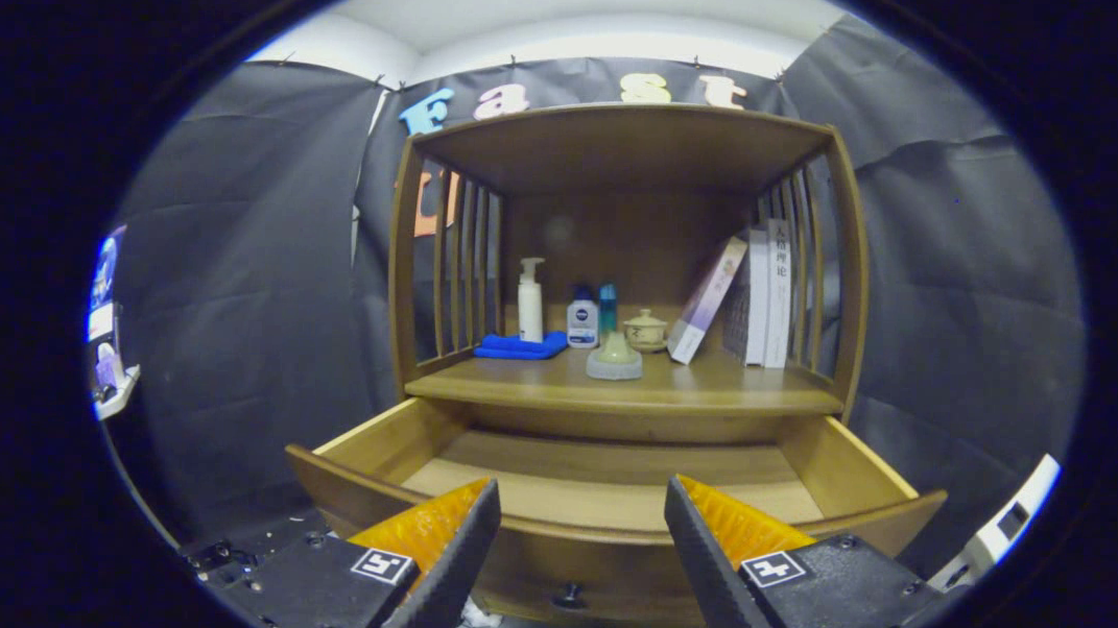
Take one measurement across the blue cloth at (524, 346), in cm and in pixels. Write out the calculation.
True span ≈ 16.3 cm
Edges: (475, 349), (565, 344)
Span in the image = √((565 - 475)² + (349 - 344)²) = 90 px
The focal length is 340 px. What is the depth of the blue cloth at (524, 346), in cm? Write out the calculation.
Distance = focal length × true span / span in the image = 340 × 16.3 / 90 = 61.6 cm
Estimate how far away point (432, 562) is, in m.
0.072
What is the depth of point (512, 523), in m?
0.165
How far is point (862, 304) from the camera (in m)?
0.267
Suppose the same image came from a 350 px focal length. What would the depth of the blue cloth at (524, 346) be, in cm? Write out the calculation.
Distance = focal length × true span / span in the image = 350 × 16.3 / 90 = 63.4 cm
